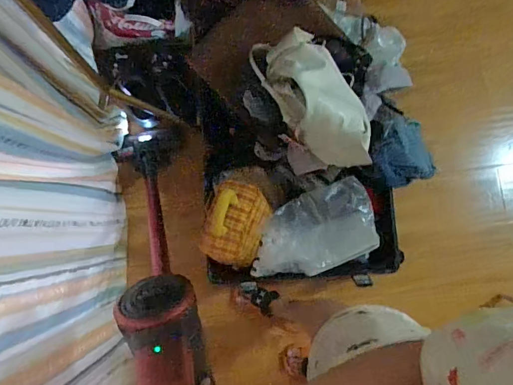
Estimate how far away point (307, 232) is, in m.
1.08
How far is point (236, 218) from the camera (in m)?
1.08
